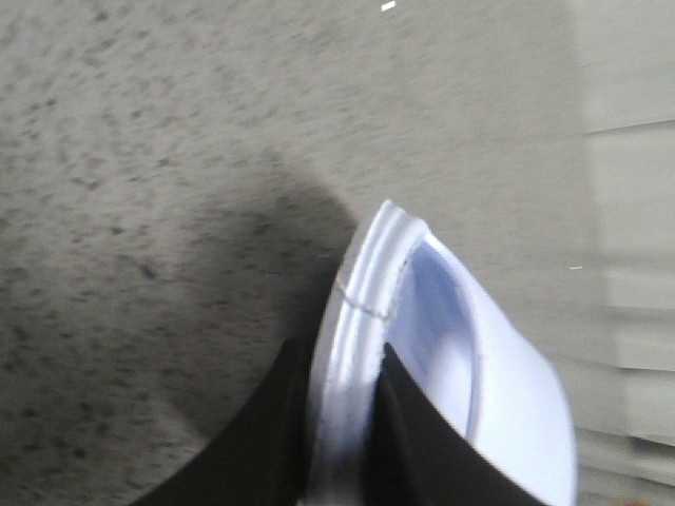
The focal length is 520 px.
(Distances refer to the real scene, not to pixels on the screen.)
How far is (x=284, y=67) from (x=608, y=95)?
432 mm

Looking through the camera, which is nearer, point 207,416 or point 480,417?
point 480,417

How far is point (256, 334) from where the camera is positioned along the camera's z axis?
0.17 m

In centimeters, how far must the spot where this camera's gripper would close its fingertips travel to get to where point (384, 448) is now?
3.1

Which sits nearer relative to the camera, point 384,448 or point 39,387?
point 384,448

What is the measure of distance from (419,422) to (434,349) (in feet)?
0.22

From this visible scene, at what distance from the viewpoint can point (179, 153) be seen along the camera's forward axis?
14.1 centimetres

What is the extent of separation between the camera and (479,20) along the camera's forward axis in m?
0.30

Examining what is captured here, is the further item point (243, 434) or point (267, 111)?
point (267, 111)

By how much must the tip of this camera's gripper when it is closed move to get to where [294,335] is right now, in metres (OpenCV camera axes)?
(-0.015, 0.003, 0.064)

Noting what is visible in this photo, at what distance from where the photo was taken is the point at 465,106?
0.953 feet

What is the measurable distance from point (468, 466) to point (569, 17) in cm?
47.0

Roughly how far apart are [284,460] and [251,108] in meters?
0.12

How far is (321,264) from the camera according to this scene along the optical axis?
19.1 centimetres

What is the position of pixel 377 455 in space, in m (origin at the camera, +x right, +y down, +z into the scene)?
(0.007, 0.039, 0.092)

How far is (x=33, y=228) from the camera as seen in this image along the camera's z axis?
113 millimetres

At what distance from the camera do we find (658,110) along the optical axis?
1.587ft

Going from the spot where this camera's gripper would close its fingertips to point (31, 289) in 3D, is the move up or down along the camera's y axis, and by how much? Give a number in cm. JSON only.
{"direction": "up", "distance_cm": 2.1}

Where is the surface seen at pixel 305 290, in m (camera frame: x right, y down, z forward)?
(-0.012, 0.021, 0.184)

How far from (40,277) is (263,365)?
75 millimetres

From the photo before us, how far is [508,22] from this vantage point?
337 millimetres

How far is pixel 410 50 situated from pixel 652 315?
58.0 centimetres

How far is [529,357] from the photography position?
6.07 inches

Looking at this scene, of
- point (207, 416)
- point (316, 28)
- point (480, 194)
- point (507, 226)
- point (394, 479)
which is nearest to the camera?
point (394, 479)

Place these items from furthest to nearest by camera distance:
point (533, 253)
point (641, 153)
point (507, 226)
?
point (641, 153), point (533, 253), point (507, 226)

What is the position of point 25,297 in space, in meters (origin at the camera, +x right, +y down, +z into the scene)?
(-0.067, 0.014, 0.112)

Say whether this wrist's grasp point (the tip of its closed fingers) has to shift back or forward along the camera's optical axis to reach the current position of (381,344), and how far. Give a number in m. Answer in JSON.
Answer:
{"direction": "back", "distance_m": 0.020}
